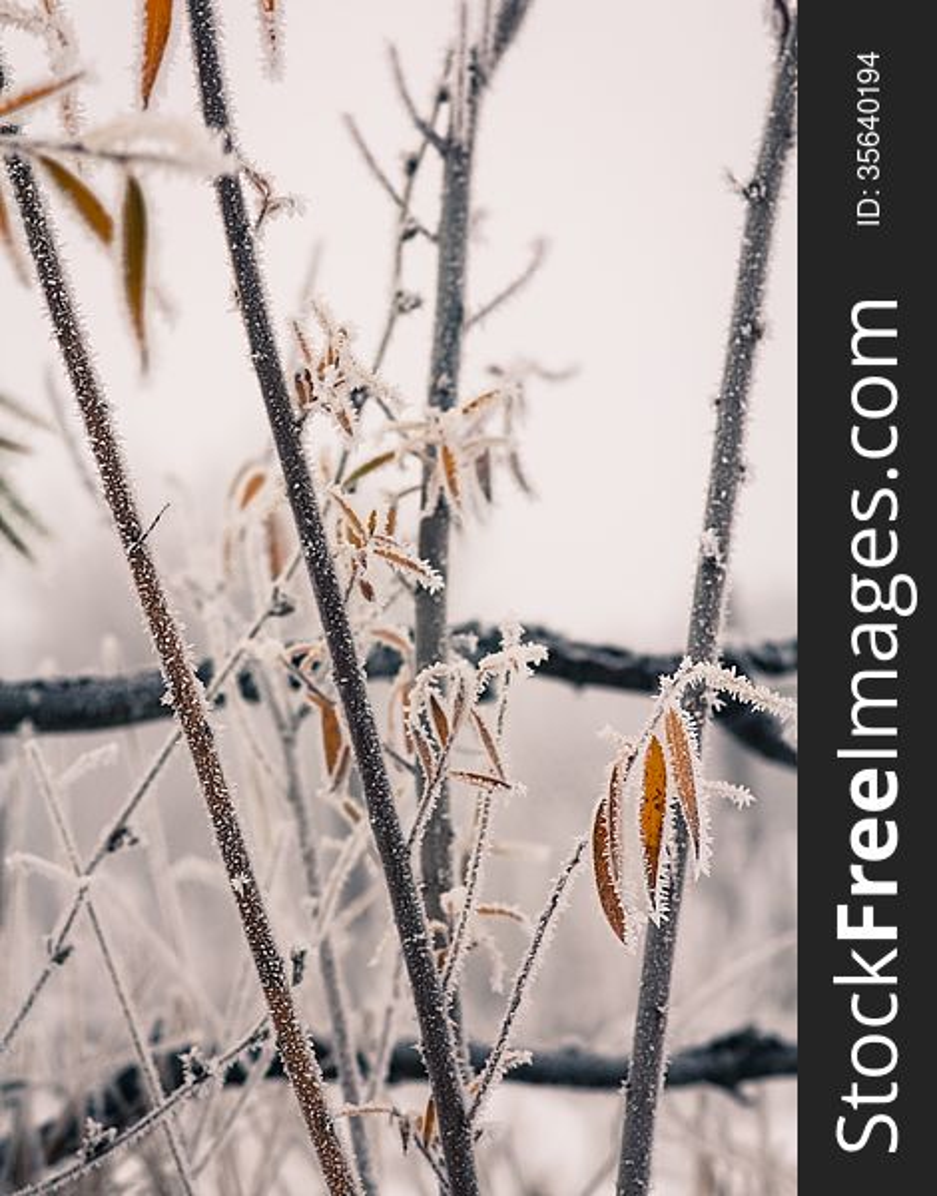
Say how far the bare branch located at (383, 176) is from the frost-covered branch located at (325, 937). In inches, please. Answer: Approximately 10 in.
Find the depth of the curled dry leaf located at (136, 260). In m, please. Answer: About 0.43 m from the camera.
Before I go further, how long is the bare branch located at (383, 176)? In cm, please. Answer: Probably 5 cm.
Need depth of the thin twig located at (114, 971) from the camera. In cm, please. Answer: The camera is 58 cm from the thin twig located at (114, 971).
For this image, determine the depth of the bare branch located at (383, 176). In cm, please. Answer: Somewhere near 64 cm.
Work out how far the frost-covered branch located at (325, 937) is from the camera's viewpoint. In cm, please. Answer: Roughly 62 cm.
